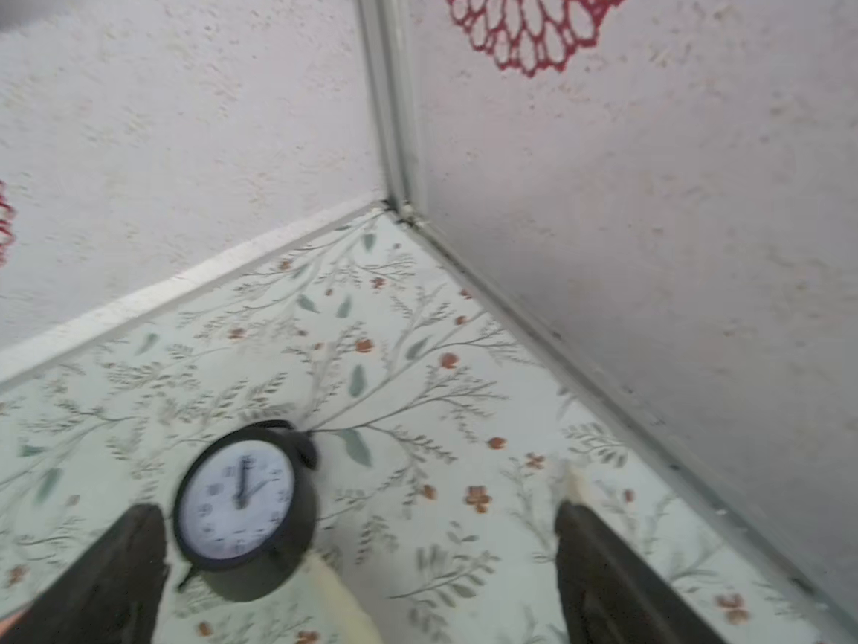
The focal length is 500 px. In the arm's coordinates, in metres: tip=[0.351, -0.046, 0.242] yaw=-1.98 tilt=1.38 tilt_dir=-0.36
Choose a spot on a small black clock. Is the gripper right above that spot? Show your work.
Small black clock: at (244, 507)
Going straight down, the gripper lands: below the picture
Offset right in the picture ≈ -0.121 m
Offset up in the picture ≈ 0.112 m
Picture right, in the arm's axes = (cos(yaw), sin(yaw)) = (cos(-1.98), sin(-1.98)) = (-0.398, -0.917)
Picture up, in the arm's axes = (-sin(yaw), cos(yaw)) = (0.917, -0.398)
Move = offset right · picture right + offset up · picture up = -0.121 · (-0.398, -0.917) + 0.112 · (0.917, -0.398) = (0.151, 0.066) m
Goal = tip + move = (0.351, -0.046) + (0.151, 0.066) = (0.502, 0.020) m
Distance to move = √(0.151² + 0.066²) = 0.165 m
Lined up (within 0.02 m)? 0.165 ≥ 0.02, so no
